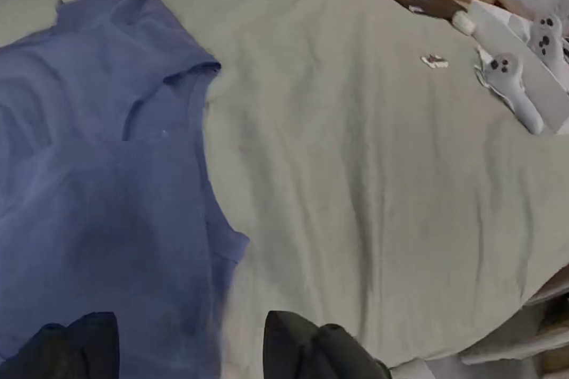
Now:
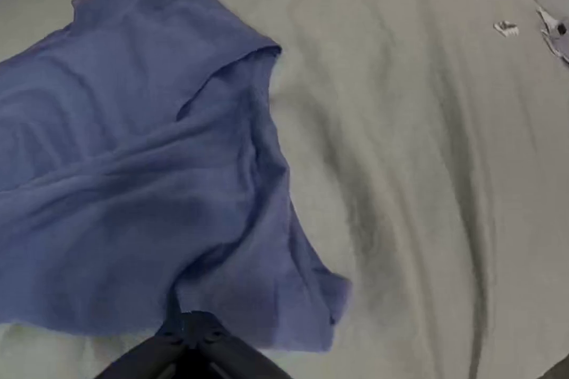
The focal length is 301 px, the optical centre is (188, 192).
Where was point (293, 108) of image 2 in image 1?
[222, 113]
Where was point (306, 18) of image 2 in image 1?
[249, 43]
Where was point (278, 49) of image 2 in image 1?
[218, 66]
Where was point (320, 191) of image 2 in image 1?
[232, 172]
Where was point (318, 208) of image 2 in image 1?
[229, 184]
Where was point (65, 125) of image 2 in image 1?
[38, 111]
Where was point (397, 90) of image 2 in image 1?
[312, 104]
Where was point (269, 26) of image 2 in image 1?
[216, 45]
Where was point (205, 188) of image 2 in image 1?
[143, 164]
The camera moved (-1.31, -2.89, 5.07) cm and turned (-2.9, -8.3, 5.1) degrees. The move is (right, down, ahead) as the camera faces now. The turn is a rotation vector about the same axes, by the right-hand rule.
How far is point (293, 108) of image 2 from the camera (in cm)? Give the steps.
Match in image 1: (222, 113)
Lens distortion: too large to triangulate
Depth ≈ 19.3 cm
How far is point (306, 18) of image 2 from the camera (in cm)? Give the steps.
Match in image 1: (249, 43)
Lens distortion: too large to triangulate
Depth ≈ 23.8 cm
